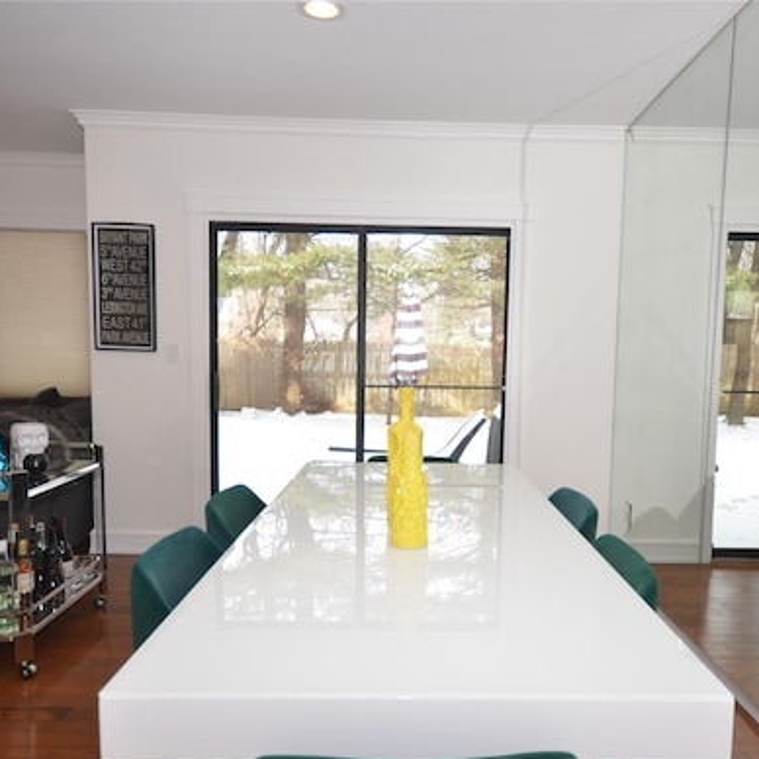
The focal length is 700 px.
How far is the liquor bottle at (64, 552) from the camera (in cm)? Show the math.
Endpoints: (56, 517), (72, 594)
Physical size ≈ 34.2 cm
Size in pixels = √((72 − 56)² + (594 − 517)²) = 79 px
Distance = focal length × physical size ÷ size in pixels = 700 × 34.2 ÷ 79 = 303.0 cm
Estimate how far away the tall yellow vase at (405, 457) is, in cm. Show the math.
Endpoints: (408, 386), (407, 549)
Physical size ≈ 36.9 cm
Size in pixels = √((408 − 407)² + (549 − 386)²) = 163 px
Distance = focal length × physical size ÷ size in pixels = 700 × 36.9 ÷ 163 = 158.5 cm
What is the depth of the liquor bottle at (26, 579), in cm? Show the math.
Endpoints: (24, 537), (27, 610)
Physical size ≈ 27.3 cm
Size in pixels = √((27 − 24)² + (610 − 537)²) = 73 px
Distance = focal length × physical size ÷ size in pixels = 700 × 27.3 ÷ 73 = 261.8 cm
